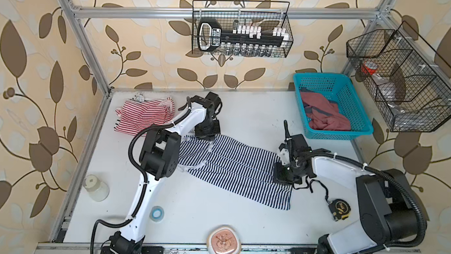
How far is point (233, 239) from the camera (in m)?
0.769
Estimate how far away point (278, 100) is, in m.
1.196
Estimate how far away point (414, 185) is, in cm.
80.1
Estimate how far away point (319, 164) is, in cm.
65.5
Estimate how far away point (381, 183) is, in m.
0.507
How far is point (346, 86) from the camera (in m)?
1.133
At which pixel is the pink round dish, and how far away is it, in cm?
(224, 244), 76.1 cm
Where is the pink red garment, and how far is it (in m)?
(318, 120), 1.058 m
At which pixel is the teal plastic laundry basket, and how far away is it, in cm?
(332, 108), 113.3 cm
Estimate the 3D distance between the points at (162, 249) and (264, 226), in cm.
35.1
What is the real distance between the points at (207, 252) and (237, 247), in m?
0.098
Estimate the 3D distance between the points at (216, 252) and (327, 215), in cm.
40.9
